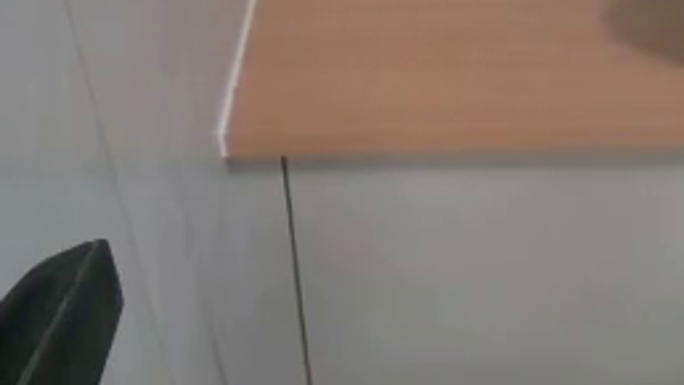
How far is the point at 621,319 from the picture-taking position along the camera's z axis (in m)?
0.589

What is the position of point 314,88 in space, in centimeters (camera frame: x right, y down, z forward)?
(-1.7, -6.3, 55.5)

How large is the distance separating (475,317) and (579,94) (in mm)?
162

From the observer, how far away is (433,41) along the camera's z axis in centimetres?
61.3

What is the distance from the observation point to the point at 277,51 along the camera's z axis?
1.961 ft

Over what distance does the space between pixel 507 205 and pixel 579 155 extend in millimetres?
54

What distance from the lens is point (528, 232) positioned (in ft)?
1.793

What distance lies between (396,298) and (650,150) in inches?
7.41

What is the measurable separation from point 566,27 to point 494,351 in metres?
0.237

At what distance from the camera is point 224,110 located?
1.752ft

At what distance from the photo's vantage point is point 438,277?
56.8cm

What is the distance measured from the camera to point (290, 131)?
0.518 metres

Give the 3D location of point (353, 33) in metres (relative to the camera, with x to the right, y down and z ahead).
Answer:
(0.009, -0.108, 0.619)

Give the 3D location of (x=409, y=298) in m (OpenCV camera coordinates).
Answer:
(0.046, 0.072, 0.580)

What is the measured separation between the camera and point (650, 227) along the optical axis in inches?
21.32

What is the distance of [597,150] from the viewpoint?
50.6 cm
